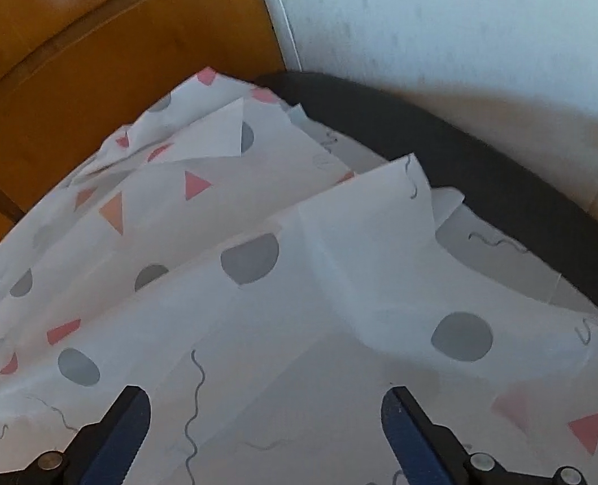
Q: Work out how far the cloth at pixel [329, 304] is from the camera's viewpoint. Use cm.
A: 17.2 cm
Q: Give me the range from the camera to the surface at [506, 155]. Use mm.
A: 260 mm
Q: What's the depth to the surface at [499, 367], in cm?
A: 14.5 cm
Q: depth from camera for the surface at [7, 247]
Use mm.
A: 287 mm
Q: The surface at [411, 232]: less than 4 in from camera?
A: no
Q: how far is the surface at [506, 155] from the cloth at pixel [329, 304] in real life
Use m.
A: 0.219 m
